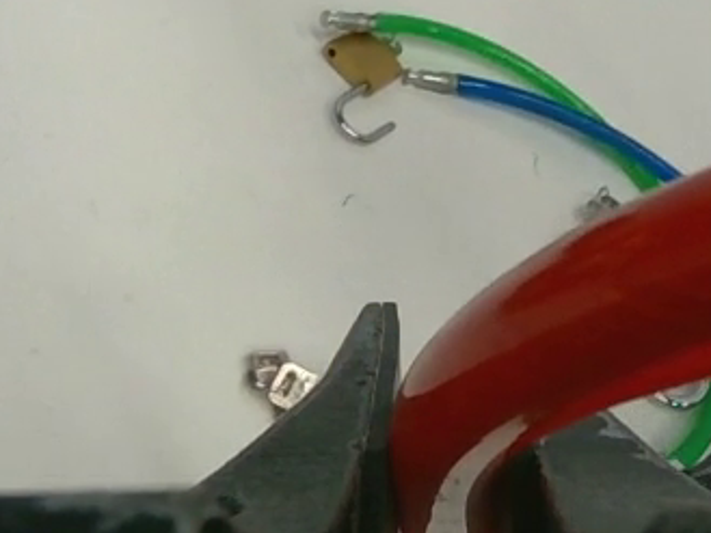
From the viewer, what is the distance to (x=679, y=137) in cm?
62.7

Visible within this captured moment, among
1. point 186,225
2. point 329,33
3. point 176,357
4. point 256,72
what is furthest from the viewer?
point 329,33

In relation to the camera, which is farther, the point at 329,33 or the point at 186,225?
the point at 329,33

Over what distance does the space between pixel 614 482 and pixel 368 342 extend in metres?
0.050

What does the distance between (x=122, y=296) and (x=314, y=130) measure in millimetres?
142

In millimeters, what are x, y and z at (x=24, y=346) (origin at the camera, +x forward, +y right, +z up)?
(367, -122, -29)

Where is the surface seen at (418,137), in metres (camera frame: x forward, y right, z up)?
(0.515, 0.036, 0.072)

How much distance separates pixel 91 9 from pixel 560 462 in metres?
0.431

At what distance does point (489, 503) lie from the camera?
0.096 metres

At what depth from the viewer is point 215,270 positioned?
0.418 metres

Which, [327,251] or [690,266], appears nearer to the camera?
[690,266]

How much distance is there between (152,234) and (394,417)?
33.2 centimetres

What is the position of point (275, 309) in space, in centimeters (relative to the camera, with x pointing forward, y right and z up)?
(42.0, -3.4, -1.8)

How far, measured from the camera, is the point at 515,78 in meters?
0.577

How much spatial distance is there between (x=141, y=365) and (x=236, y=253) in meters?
0.071

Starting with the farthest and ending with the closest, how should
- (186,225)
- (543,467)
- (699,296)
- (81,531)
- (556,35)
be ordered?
(556,35) → (186,225) → (543,467) → (699,296) → (81,531)

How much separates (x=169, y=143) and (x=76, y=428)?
14.3 cm

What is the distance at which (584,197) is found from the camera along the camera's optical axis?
0.548 m

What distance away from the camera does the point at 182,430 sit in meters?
0.375

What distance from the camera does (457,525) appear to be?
10.0 cm

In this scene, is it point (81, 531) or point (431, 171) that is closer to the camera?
point (81, 531)

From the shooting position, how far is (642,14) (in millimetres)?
691

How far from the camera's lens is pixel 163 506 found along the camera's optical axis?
38mm
